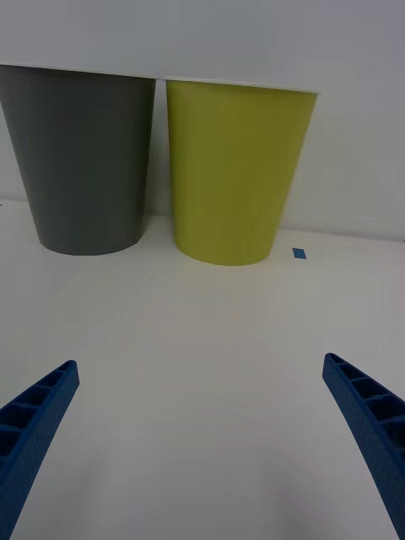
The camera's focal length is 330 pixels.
(1) Identify the one closer to the camera: the spot at pixel (x=82, y=397) or the spot at pixel (x=279, y=175).
Solution: spot at pixel (x=82, y=397)
(2) Please determine how far apart the spot at pixel (x=85, y=499) and the spot at pixel (x=369, y=518) are. (Unit: centimeters) Roughly is fine. Digits only.
Solution: 17
(3) Which one is closer up, the spot at pixel (x=373, y=482) or the spot at pixel (x=373, y=235)?
Solution: spot at pixel (x=373, y=482)
(4) What's the camera depth reading for the spot at pixel (x=336, y=475), in centimeters? Roughly is fine. Digits only.
Solution: 22
(5) From the camera's point of view, is the spot at pixel (x=369, y=518) more than 10 centimetres away?
Solution: yes
(6) How much is the distance from the spot at pixel (x=336, y=475) to the spot at pixel (x=279, y=175), in centimeters? Roughly is fine. Digits only.
Solution: 33
